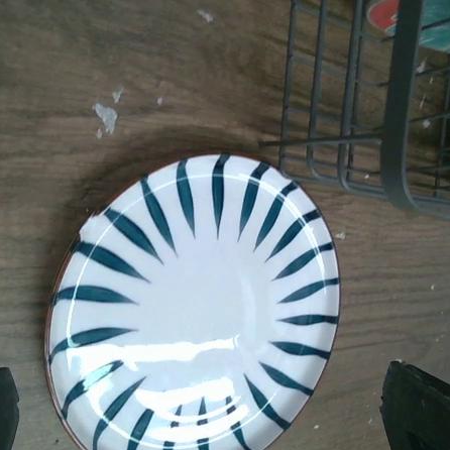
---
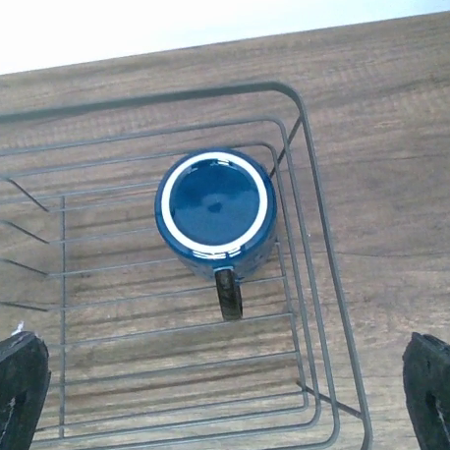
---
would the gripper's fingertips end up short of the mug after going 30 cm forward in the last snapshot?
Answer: No.
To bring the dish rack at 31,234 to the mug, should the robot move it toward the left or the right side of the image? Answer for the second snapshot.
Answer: Right.
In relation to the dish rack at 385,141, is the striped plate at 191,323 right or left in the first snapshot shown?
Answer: Left.
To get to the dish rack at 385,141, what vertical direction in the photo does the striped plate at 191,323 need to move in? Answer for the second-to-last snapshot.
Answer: Up.
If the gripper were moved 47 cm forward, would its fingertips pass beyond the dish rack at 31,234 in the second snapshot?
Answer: Yes.
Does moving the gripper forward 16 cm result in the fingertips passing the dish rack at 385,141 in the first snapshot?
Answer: Yes.
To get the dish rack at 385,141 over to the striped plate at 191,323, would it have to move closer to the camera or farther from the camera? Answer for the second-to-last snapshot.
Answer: Farther.
